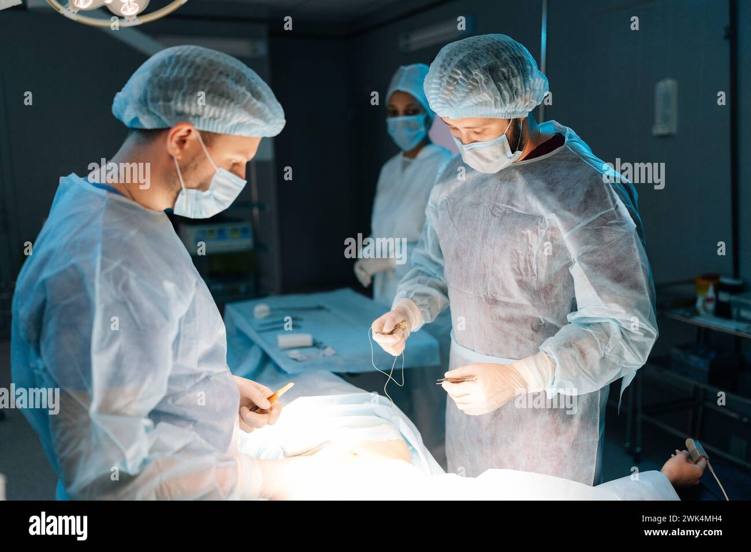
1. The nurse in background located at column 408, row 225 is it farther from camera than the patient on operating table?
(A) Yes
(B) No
(A)
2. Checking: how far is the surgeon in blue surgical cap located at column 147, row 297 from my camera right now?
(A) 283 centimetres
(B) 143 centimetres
(B)
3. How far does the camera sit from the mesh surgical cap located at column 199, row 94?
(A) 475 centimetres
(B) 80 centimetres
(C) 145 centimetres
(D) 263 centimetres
(C)
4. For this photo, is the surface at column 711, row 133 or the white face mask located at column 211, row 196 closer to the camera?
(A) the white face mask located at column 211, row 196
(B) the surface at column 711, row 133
(A)
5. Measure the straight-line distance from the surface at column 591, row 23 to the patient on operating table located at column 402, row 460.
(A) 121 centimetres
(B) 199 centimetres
(A)
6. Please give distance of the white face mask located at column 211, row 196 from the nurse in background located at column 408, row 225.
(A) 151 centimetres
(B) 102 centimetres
(A)
